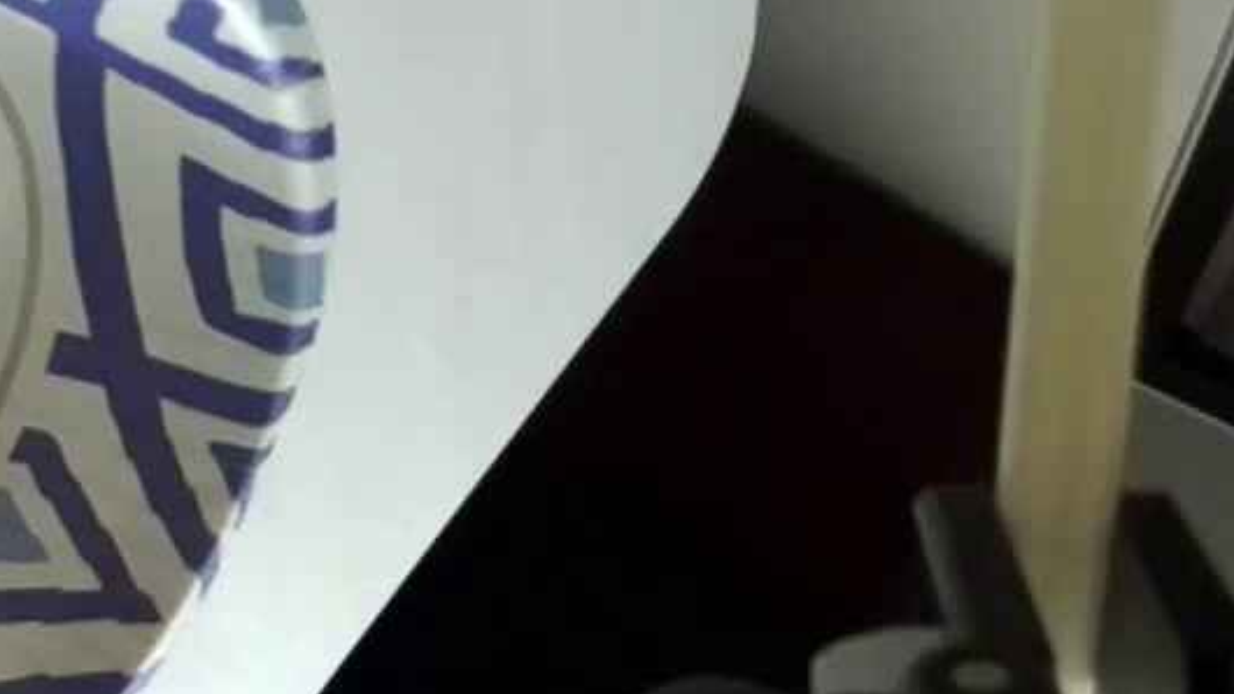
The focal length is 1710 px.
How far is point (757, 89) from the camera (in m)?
1.071
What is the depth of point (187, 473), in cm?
24.2
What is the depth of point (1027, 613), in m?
0.140
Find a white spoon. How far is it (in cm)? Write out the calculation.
Pixel: (1090, 180)
Endpoints: (1014, 283), (1144, 295)
Apparent size = sqrt((1144 - 1014)^2 + (295 - 283)^2) = 131 px
True size: about 1.1 cm
Distance = focal length * true size / apparent size = 1710 * 1.1 / 131 = 14.4 cm
